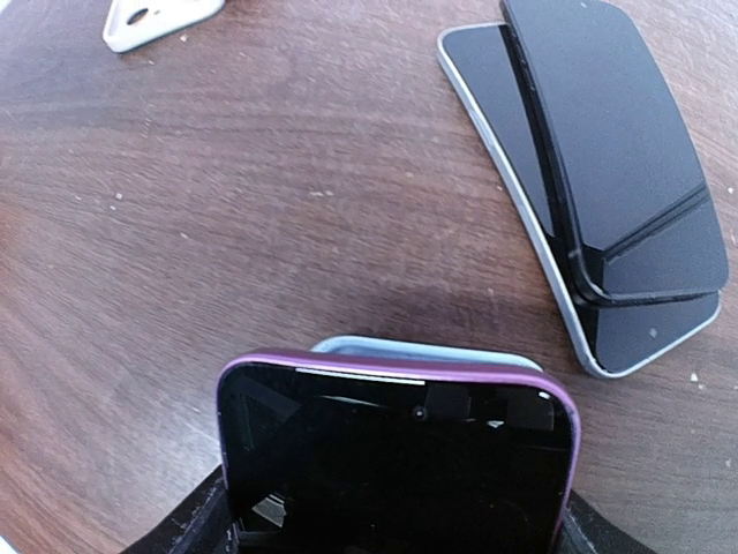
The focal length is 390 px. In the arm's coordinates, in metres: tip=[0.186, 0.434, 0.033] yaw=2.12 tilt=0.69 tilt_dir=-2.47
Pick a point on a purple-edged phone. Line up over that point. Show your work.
Purple-edged phone: pixel (354, 455)
Where the gripper would land: (380, 484)
Offset right in the picture ≈ -0.003 m
Offset up in the picture ≈ 0.012 m
Picture right, in the arm's axes = (cos(yaw), sin(yaw)) = (cos(2.12), sin(2.12)) = (-0.522, 0.853)
Picture up, in the arm's axes = (-sin(yaw), cos(yaw)) = (-0.853, -0.522)
Move = offset right × picture right + offset up × picture up = -0.003 × (-0.522, 0.853) + 0.012 × (-0.853, -0.522) = (-0.009, -0.009) m
Goal = tip + move = (0.186, 0.434) + (-0.009, -0.009) = (0.177, 0.425) m
Distance to move = √((-0.009)² + (-0.009)²) = 0.013 m
Already lined up (within 0.02 m)? 0.013 < 0.02, so yes
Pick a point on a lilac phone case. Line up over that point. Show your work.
Lilac phone case: pixel (450, 372)
Where the gripper would land: (380, 484)
Offset right in the picture ≈ 0.016 m
Offset up in the picture ≈ 0.029 m
Picture right, in the arm's axes = (cos(yaw), sin(yaw)) = (cos(2.12), sin(2.12)) = (-0.522, 0.853)
Picture up, in the arm's axes = (-sin(yaw), cos(yaw)) = (-0.853, -0.522)
Move = offset right × picture right + offset up × picture up = 0.016 × (-0.522, 0.853) + 0.029 × (-0.853, -0.522) = (-0.033, -0.001) m
Goal = tip + move = (0.186, 0.434) + (-0.033, -0.001) = (0.153, 0.433) m
Distance to move = √((-0.033)² + (-0.001)²) = 0.033 m
Already lined up (within 0.02 m)? 0.033 ≥ 0.02, so no
